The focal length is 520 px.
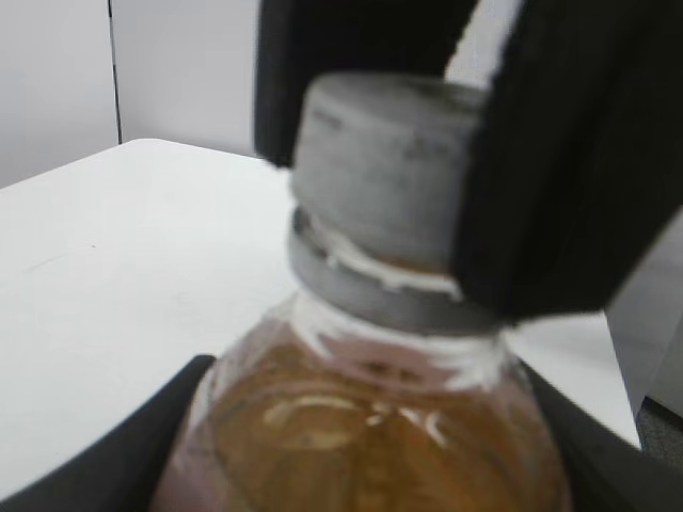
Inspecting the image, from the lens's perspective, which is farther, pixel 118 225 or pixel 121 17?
pixel 121 17

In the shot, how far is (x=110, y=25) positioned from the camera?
1.902ft

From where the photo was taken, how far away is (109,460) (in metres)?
0.072

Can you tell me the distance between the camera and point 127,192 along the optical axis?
463 mm

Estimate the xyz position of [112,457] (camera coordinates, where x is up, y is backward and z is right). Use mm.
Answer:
(-30, -73, -32)

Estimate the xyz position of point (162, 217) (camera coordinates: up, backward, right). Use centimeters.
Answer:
(1.7, -43.0, -14.6)

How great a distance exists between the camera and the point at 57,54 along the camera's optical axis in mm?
549

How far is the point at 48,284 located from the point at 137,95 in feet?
1.125

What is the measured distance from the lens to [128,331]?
300 millimetres

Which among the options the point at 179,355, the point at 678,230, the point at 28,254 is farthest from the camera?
the point at 678,230

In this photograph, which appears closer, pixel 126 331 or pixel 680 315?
pixel 126 331

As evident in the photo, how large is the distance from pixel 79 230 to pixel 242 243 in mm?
120

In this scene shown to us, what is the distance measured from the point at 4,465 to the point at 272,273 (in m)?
0.191

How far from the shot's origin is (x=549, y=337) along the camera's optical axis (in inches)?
13.57

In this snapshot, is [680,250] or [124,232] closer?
[124,232]

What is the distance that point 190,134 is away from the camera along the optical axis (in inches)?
24.02

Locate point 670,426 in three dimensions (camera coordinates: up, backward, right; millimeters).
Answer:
(-344, -970, 604)

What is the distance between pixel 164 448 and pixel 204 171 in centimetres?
47.7

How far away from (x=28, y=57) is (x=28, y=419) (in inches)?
16.68

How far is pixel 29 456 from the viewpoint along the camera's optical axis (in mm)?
222

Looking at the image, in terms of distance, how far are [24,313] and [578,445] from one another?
31.4cm

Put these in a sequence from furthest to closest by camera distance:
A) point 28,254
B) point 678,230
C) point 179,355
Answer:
point 678,230 > point 28,254 > point 179,355

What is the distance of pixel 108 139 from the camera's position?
2.056 ft
